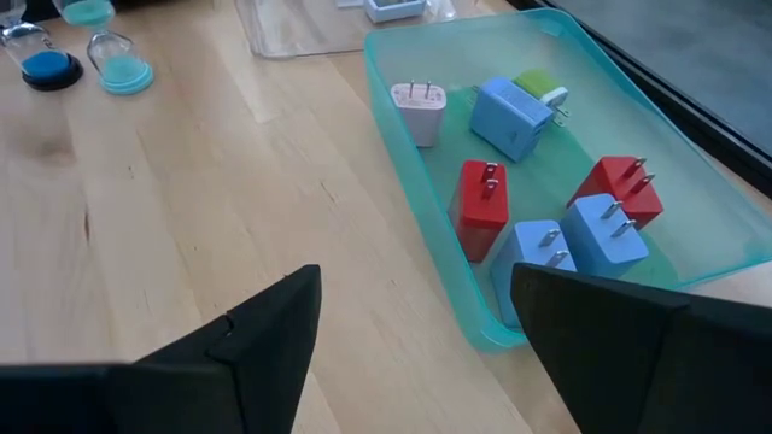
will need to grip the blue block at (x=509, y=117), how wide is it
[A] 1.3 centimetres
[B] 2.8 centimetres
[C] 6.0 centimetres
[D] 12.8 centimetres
C
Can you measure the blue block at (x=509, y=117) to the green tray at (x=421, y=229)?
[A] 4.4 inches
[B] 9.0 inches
A
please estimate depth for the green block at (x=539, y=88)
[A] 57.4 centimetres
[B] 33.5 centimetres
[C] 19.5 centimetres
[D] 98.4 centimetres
B
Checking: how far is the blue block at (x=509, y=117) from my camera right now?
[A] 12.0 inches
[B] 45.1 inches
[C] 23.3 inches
A
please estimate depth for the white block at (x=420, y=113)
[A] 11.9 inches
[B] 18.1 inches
A
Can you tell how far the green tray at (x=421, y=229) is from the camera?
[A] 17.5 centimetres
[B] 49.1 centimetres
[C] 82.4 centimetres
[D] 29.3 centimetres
D
